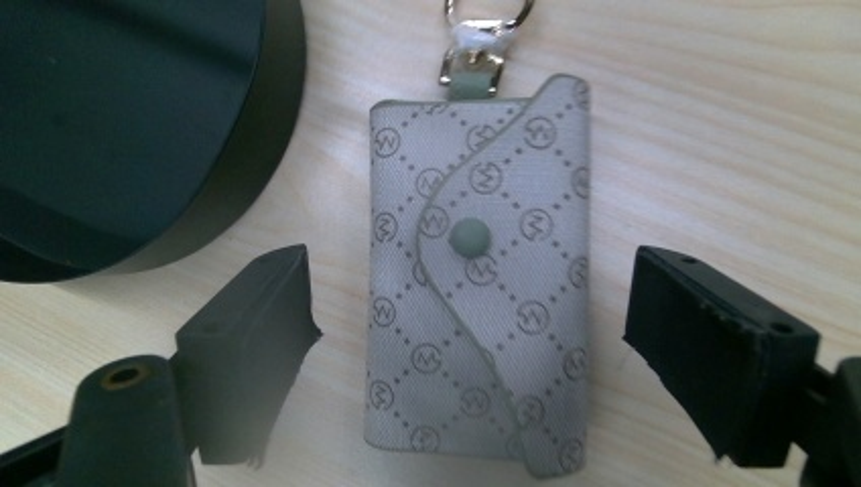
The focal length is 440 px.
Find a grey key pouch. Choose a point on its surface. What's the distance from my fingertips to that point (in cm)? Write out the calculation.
Where the fingertips would meet: pixel (464, 268), depth: about 11.2 cm
Grey key pouch: pixel (478, 291), depth: about 11.4 cm
Forward = object depth - fingertip depth = 11.4 - 11.2 = 0.2 cm
Right of the fingertips: about 0.4 cm
Down from the fingertips: about 0.6 cm
Total distance = sqrt(forward^2 + right^2 + down^2) = sqrt(0.2^2 + 0.4^2 + 0.6^2) = 0.7 cm
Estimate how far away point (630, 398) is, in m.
0.136
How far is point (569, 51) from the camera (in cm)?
13.8
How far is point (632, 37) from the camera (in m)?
0.135
